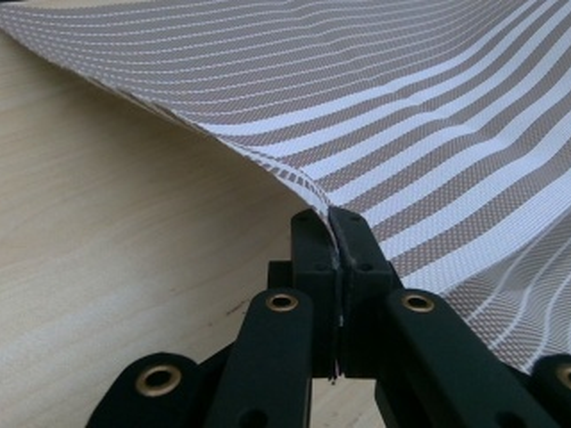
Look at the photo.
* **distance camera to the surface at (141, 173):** 20.0 cm
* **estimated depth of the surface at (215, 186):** 20.6 cm
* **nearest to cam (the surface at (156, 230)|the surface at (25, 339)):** The surface at (25, 339)
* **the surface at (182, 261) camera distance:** 17.7 cm
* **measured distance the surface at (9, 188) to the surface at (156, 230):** 7.0 cm
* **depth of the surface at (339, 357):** 8.3 cm
